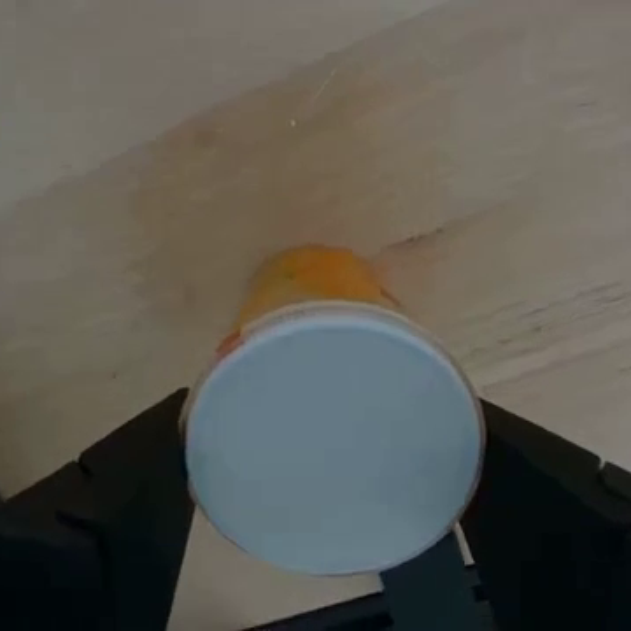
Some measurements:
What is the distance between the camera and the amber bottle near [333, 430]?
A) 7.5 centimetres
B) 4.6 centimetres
A
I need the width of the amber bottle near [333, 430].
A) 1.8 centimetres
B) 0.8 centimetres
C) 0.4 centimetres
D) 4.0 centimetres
D
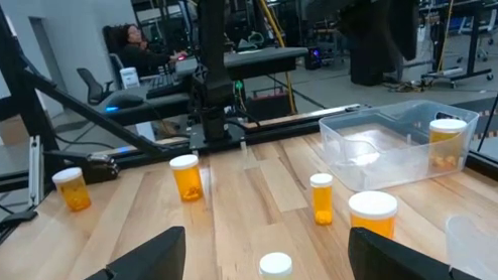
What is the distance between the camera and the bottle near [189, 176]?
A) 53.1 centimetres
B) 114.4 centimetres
A
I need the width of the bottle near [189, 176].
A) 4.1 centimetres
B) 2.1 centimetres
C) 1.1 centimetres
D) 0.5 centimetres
A
